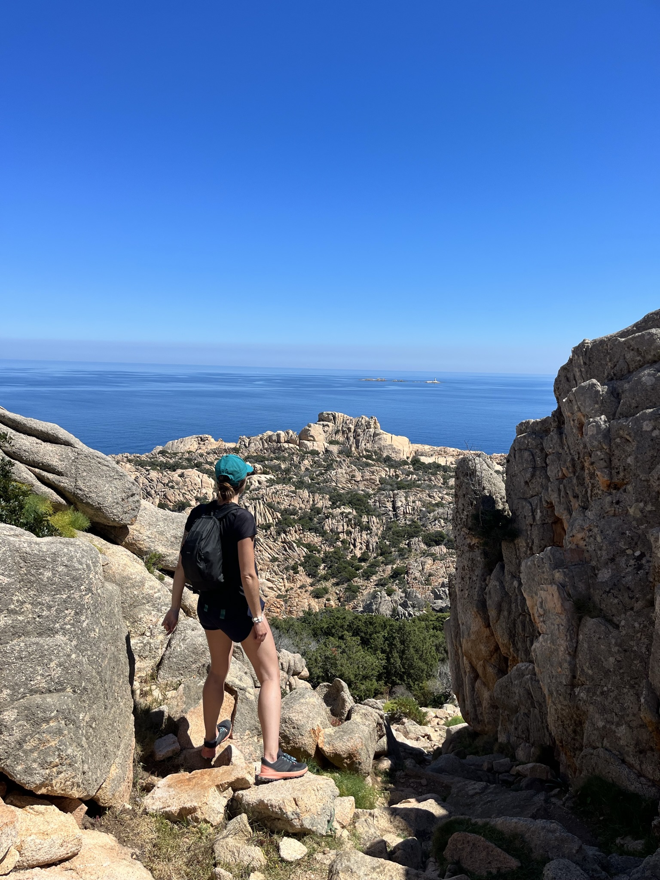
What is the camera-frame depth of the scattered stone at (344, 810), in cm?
492.6
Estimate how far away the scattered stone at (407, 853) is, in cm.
495.7
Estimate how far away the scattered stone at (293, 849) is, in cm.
417.6
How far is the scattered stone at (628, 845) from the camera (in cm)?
514.1
